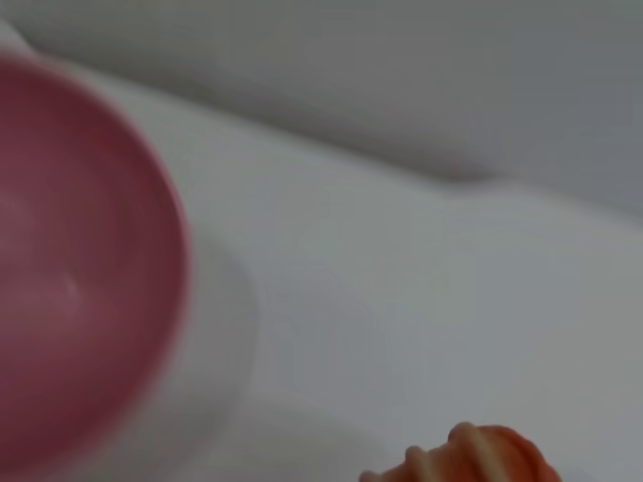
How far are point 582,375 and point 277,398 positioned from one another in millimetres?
206

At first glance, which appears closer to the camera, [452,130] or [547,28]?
[547,28]

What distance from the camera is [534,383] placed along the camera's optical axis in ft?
1.32

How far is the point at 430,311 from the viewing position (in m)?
0.41

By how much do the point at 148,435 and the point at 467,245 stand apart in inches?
9.79

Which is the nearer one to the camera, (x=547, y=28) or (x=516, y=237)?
(x=547, y=28)

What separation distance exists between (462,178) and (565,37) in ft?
0.47

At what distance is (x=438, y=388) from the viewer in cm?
38.8

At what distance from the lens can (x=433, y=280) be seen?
424 mm

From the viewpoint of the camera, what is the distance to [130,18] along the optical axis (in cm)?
43.6

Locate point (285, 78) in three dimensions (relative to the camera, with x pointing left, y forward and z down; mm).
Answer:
(31, 443, -119)

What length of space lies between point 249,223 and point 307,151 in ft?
0.25

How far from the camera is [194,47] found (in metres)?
0.44

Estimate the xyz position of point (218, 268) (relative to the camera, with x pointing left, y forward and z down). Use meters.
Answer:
(0.072, 0.399, 0.017)

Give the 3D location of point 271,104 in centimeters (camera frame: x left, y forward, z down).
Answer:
(4.4, 46.9, -10.6)

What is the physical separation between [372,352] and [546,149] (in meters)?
0.19

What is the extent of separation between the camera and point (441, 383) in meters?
0.39

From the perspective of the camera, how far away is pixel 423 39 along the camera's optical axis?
387mm

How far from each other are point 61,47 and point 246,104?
14.9 centimetres

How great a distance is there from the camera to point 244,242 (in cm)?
41.0
